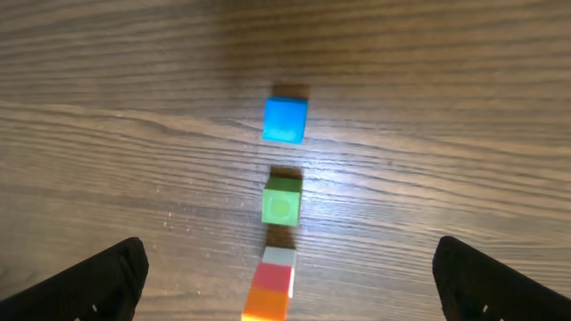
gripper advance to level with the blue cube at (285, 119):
10.8 cm.
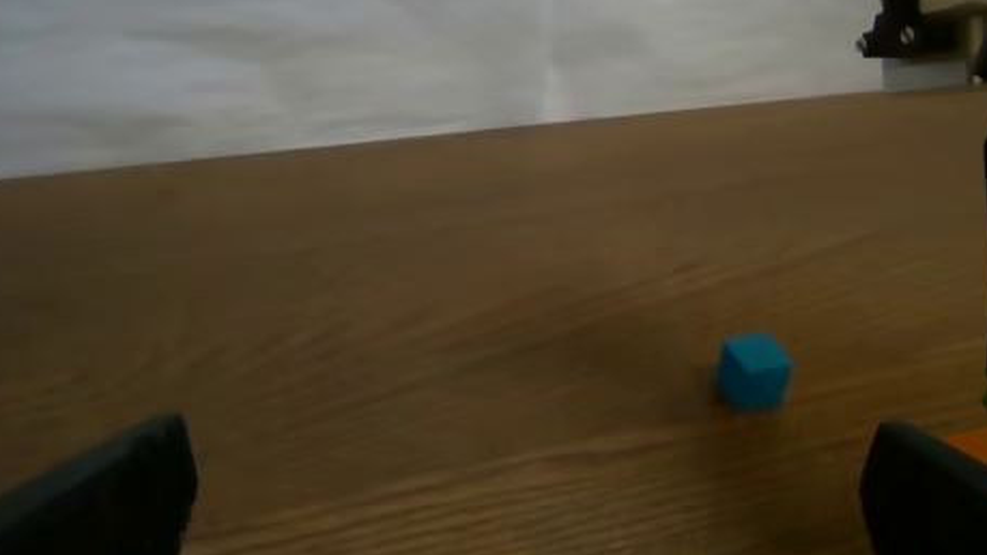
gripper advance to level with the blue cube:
21.0 cm.
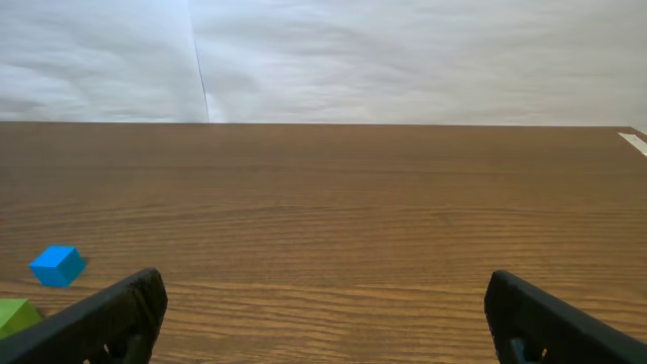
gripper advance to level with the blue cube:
15.0 cm.
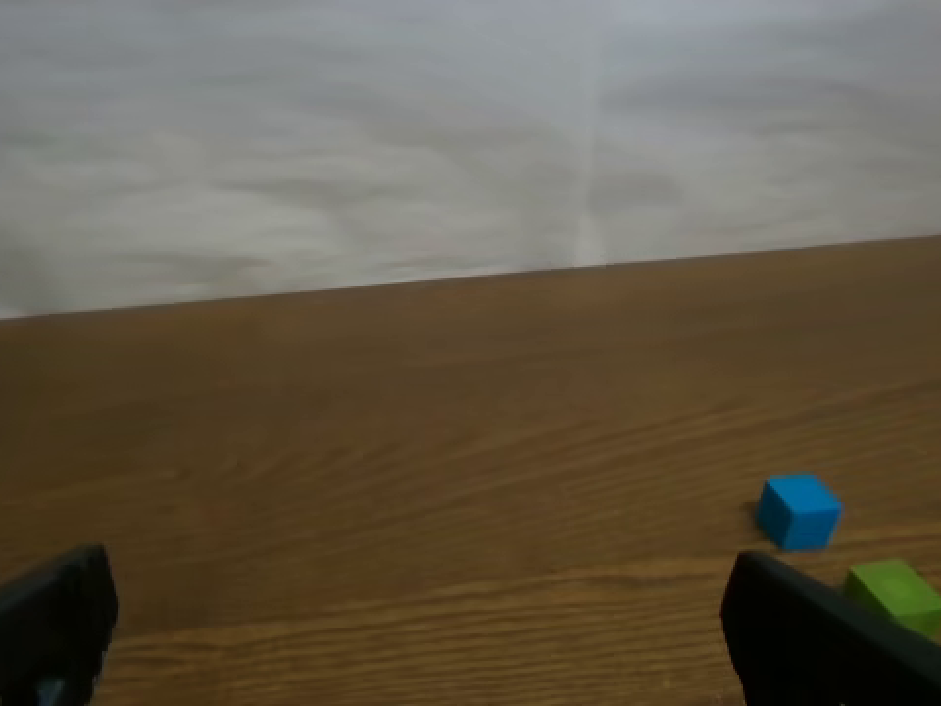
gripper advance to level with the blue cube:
18.8 cm.
